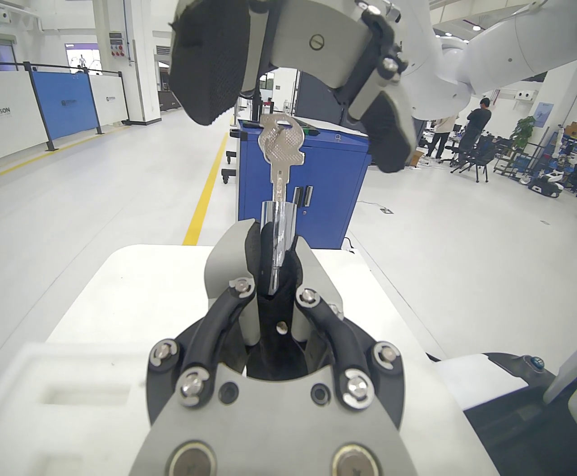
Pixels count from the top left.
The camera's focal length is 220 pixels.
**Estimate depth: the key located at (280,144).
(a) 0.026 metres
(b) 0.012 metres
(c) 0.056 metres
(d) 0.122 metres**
(d)

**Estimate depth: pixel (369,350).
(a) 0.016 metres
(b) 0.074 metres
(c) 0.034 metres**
(b)

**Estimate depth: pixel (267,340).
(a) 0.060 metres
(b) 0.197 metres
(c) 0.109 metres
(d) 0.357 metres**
(c)

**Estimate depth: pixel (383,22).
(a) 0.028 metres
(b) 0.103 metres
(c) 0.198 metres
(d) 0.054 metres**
(b)

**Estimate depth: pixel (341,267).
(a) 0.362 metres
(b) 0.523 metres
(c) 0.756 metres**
(b)

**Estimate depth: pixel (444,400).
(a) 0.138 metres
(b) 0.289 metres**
(b)

